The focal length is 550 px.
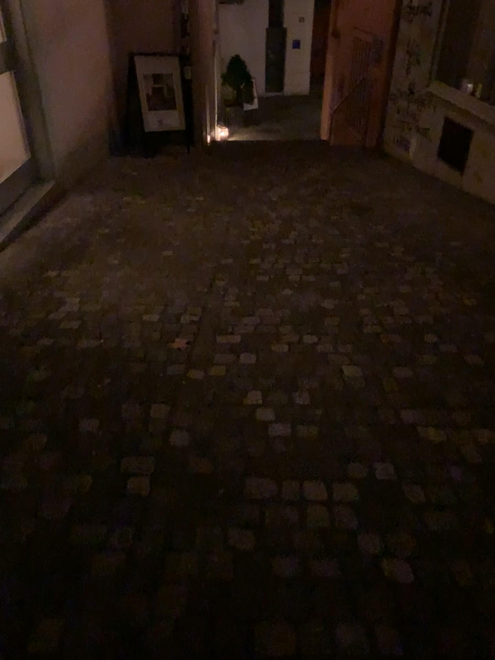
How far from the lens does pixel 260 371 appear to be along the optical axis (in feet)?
7.90

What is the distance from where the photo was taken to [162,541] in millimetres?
1566

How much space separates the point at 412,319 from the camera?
285 cm

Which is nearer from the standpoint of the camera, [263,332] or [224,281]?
[263,332]

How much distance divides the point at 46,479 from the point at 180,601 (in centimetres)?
63

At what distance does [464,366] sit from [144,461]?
4.77ft

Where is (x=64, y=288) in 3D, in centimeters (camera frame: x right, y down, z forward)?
(-107, -20, 321)

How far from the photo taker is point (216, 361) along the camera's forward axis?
249cm

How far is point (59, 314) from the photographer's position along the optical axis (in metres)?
2.89

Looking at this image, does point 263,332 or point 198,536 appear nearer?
point 198,536

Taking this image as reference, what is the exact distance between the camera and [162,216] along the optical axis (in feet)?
14.8

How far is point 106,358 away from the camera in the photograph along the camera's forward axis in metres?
2.48

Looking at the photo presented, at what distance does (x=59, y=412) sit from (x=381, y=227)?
3.04 m

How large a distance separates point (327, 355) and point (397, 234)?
6.40ft

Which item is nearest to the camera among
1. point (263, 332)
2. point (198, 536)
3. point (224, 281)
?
point (198, 536)

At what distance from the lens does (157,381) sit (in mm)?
2330

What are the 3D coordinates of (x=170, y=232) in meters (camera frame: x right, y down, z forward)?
(-0.58, -0.70, 4.18)

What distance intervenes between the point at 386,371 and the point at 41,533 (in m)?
1.51

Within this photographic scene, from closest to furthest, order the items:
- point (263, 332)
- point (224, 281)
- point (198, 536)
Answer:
1. point (198, 536)
2. point (263, 332)
3. point (224, 281)

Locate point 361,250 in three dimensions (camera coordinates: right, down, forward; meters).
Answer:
(0.81, -0.51, 3.84)

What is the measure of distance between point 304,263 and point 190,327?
3.77 feet

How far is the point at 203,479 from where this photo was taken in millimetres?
1815

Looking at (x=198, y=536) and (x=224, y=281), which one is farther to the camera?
(x=224, y=281)
